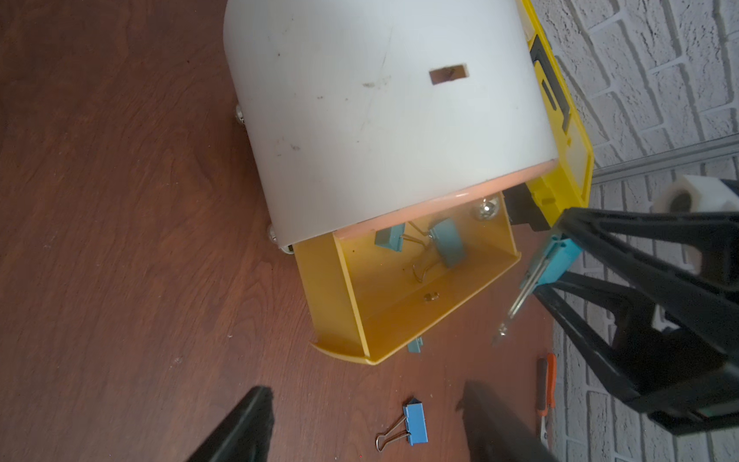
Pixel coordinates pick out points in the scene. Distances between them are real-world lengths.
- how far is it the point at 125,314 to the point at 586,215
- around 35.6 cm
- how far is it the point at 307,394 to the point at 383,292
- around 15.5 cm
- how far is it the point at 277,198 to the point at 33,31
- around 23.7 cm
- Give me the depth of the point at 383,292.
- around 28.6 cm
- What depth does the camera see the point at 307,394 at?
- around 33.7 cm
